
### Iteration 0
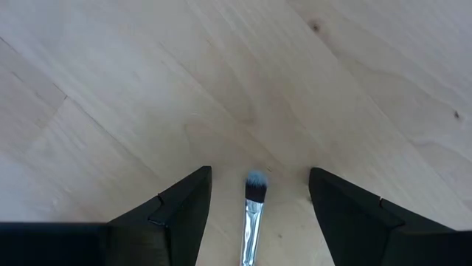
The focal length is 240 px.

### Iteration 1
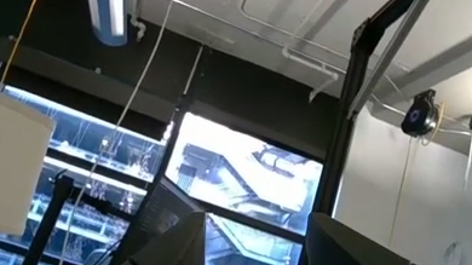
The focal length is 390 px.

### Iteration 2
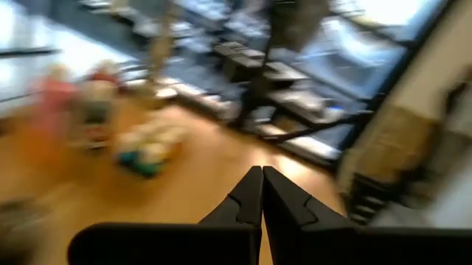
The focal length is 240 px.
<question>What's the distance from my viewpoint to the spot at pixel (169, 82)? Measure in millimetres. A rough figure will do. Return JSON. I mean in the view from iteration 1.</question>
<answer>{"result_mm": 3733}</answer>

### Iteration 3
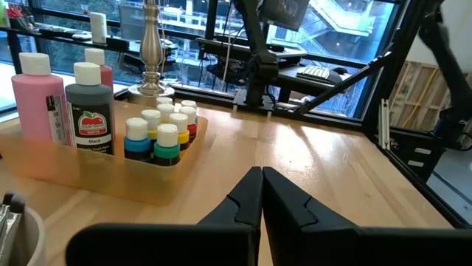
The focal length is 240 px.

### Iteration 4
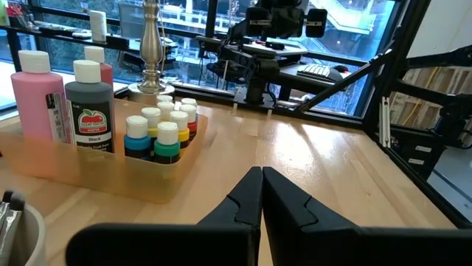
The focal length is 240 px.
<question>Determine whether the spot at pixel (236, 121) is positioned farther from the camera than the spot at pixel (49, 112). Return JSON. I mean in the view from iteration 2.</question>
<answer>{"result": true}</answer>

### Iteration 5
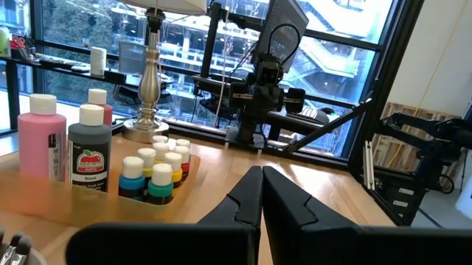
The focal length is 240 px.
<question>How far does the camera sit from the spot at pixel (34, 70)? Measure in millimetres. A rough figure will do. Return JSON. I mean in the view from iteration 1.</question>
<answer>{"result_mm": 3363}</answer>
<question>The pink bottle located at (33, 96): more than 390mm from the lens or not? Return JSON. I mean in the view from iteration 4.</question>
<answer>{"result": false}</answer>
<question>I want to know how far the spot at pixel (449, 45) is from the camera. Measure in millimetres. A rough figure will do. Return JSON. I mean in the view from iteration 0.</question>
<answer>{"result_mm": 80}</answer>
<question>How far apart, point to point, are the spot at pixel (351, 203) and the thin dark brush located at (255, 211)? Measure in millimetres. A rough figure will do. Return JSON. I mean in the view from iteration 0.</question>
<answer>{"result_mm": 42}</answer>
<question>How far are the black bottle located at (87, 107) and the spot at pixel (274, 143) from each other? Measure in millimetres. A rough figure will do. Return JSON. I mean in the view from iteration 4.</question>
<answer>{"result_mm": 382}</answer>
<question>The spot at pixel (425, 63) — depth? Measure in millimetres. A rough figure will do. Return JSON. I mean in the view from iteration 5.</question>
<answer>{"result_mm": 2981}</answer>
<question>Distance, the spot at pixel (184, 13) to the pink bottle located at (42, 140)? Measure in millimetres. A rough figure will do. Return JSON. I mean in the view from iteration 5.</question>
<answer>{"result_mm": 474}</answer>
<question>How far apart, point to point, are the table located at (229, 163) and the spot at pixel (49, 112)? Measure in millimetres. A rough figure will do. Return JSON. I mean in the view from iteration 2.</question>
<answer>{"result_mm": 382}</answer>
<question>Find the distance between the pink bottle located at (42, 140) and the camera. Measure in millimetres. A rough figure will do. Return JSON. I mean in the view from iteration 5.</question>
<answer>{"result_mm": 301}</answer>
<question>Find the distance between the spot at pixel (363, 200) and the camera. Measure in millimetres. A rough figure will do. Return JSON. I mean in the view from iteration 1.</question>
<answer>{"result_mm": 3422}</answer>
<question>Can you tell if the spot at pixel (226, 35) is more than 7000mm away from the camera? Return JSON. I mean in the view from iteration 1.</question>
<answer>{"result": false}</answer>
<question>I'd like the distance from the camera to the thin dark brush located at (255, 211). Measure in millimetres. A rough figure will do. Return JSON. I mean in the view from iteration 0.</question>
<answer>{"result_mm": 103}</answer>
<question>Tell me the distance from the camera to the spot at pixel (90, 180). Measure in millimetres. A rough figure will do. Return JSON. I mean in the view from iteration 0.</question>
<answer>{"result_mm": 107}</answer>
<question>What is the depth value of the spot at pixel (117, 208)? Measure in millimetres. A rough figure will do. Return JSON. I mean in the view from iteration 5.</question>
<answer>{"result_mm": 301}</answer>
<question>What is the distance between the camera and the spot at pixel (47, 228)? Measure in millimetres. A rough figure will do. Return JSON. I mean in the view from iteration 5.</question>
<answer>{"result_mm": 312}</answer>
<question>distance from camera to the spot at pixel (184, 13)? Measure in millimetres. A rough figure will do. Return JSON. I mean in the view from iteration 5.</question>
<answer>{"result_mm": 626}</answer>
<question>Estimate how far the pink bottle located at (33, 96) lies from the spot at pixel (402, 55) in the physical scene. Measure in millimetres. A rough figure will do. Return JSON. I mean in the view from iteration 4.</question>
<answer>{"result_mm": 790}</answer>
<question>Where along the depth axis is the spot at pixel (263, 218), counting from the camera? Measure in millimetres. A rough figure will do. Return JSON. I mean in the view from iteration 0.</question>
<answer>{"result_mm": 104}</answer>
